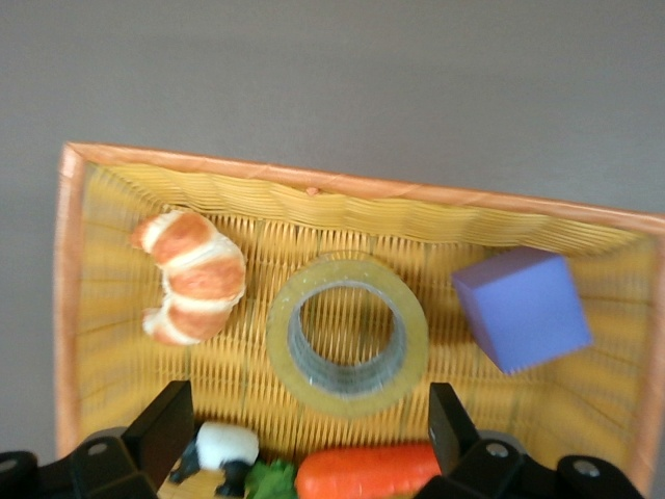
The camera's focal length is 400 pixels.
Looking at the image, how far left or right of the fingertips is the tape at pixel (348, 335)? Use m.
right: 0.02 metres
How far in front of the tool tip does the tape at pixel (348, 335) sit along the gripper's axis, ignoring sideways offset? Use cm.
16 centimetres
